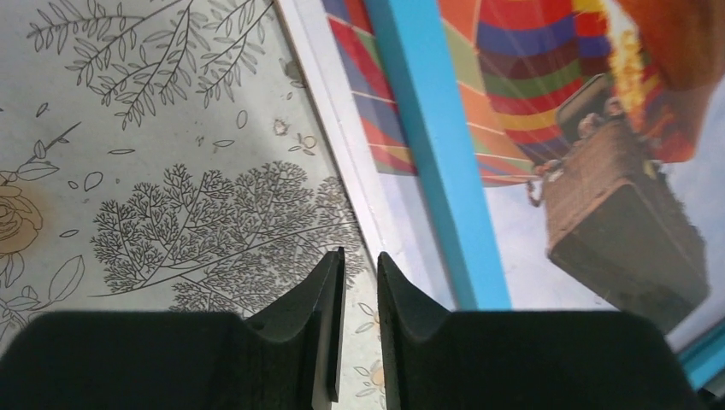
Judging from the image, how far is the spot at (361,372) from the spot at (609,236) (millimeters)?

About 183 millimeters

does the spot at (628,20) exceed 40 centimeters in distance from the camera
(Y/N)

N

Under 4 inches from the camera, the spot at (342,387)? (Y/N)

N

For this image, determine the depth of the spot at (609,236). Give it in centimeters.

About 24 centimeters

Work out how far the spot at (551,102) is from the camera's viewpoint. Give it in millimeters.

About 199 millimeters

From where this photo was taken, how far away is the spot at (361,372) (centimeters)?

About 20 centimeters

